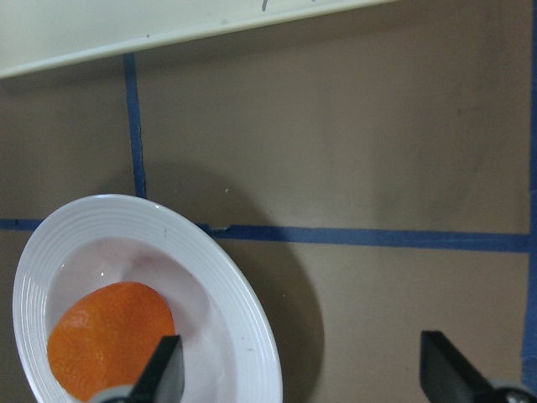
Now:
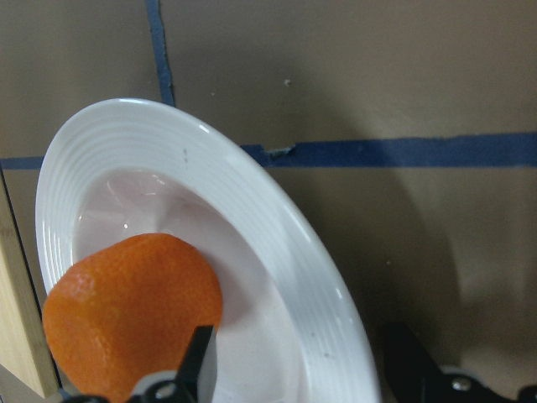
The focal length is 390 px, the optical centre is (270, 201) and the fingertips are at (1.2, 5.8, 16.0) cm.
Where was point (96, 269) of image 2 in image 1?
[98, 307]
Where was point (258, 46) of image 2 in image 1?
[209, 168]
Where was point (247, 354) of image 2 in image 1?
[189, 365]
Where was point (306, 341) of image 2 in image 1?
[238, 343]
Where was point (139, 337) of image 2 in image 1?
[129, 350]
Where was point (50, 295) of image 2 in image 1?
[61, 326]
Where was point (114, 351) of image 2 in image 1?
[113, 360]
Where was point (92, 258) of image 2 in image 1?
[90, 299]
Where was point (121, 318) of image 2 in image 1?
[118, 338]
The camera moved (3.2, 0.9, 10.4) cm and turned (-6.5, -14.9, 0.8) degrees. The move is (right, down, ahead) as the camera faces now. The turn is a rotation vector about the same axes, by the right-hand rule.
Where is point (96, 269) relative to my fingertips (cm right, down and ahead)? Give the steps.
Match in image 1: (98, 307)
Lens distortion: small
Corrected for the turn = (98, 307) rotated by (6.5, 14.9, -0.8) degrees = (213, 256)
Disparity in x = 213 - 96 = 117 px
Pixels from centre = 213 - 270 = -57 px
Depth = (focal length · move right - pixels from centre · move ahead) / disparity = (390 · 3.2 - (-57) · 10.4) / 117 = (1248 - (-592.8)) / 117 = 1840.8 / 117 = 15.7 cm
Right of the camera = (x - centre x) · depth / focal length = (96 - 270) · 15.7 / 390 = -7.0 cm
Down from the camera = (y - centre y) · depth / focal length = (269 - 201) · 15.7 / 390 = 2.7 cm
From the fingertips = (right, down, depth) - fingertips = (-7.0, 2.7, 15.7) - (1.2, 5.8, 16.0) = (-8.2, -3.1, -0.3) cm
Would the fingertips close on that exact spot? no
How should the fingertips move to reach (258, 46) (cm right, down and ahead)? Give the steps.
Match in image 1: (209, 168)
Lens distortion: small
Corrected for the turn = (209, 168) rotated by (6.5, 14.9, -0.8) degrees = (310, 123)
Disparity in y = 123 - 46 = 77 px
Pixels from centre = 123 - 201 = -78 px
Depth = (focal length · move down - pixels from centre · move ahead) / disparity = (390 · 0.9 - (-78) · 10.4) / 77 = (351 - (-811.2)) / 77 = 1162.2 / 77 = 15.1 cm
Right of the camera = (x - centre x) · depth / focal length = (258 - 270) · 15.1 / 390 = -0.5 cm
Down from the camera = (y - centre y) · depth / focal length = (46 - 201) · 15.1 / 390 = -6.0 cm
From the fingertips = (right, down, depth) - fingertips = (-0.5, -6.0, 15.1) - (1.2, 5.8, 16.0) = (-1.7, -11.8, -0.9) cm
Would the fingertips close on that exact spot? no
